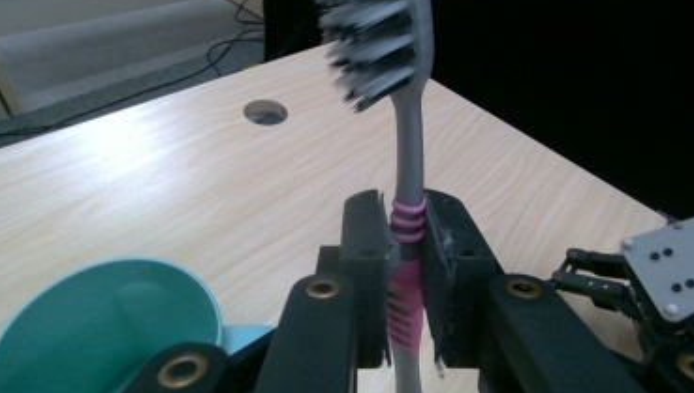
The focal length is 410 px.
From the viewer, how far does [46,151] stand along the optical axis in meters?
0.377

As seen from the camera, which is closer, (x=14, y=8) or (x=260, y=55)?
(x=14, y=8)

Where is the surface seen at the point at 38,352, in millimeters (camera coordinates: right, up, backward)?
(-143, -72, -192)

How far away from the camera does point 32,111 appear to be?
4.333 ft

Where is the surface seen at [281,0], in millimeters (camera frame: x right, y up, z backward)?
(-209, 625, -1312)

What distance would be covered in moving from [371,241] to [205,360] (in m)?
0.038

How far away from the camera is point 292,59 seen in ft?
1.855

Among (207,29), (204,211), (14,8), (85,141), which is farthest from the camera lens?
(207,29)

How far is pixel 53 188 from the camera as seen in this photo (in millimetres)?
350

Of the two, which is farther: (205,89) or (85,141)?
(205,89)

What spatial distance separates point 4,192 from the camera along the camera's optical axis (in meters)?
0.339

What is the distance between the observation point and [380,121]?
0.501 m

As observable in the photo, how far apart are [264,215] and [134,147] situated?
5.82 inches

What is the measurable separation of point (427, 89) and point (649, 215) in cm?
31.9

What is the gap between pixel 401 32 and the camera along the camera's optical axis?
8.4cm

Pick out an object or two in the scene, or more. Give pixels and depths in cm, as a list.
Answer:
- toothbrush [407, 162]: 9.5 cm

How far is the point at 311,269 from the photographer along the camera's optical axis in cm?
33.8

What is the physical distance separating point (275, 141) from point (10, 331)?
0.296 meters
